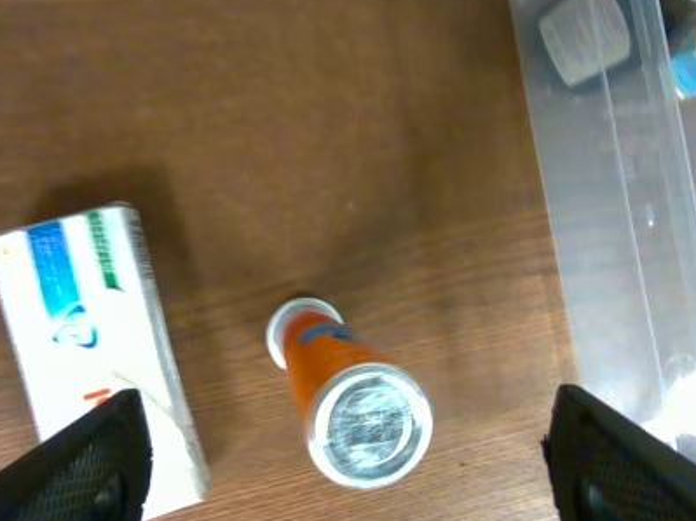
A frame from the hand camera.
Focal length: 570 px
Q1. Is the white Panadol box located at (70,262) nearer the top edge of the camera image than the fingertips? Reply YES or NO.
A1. YES.

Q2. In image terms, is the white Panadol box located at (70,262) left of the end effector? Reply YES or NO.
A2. YES.

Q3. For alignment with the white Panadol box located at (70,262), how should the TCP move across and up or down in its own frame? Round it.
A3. Left: 0.11 m / down: 0.04 m.

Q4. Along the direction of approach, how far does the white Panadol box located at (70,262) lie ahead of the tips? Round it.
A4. 0.12 m.

